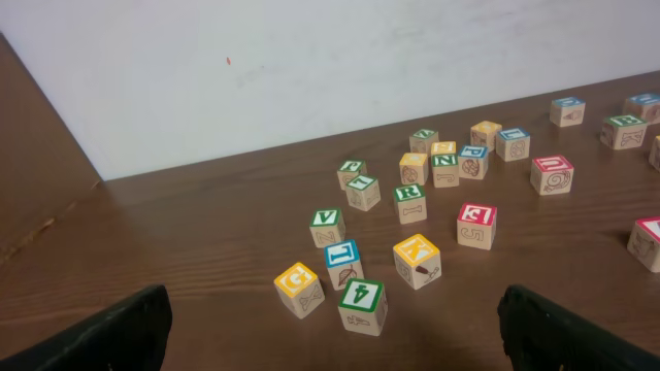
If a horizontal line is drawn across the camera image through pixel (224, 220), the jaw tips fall below it.
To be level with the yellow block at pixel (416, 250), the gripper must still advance 16.5 centimetres.
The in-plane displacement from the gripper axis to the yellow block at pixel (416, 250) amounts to 7.3 centimetres to the right and 10.6 centimetres down.
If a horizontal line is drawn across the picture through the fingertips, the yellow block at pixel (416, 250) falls above it.
